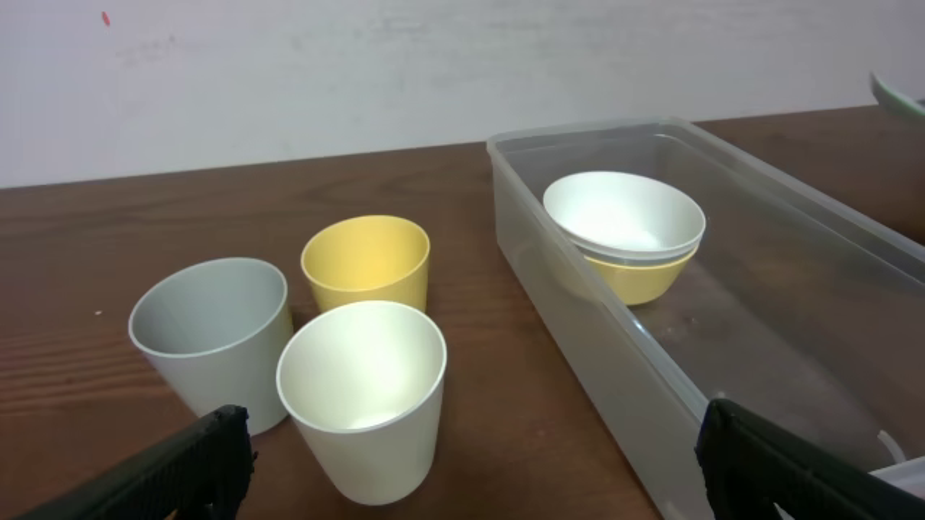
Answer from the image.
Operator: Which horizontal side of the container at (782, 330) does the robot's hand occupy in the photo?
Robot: left
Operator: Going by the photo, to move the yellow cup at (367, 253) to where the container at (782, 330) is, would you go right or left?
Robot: right
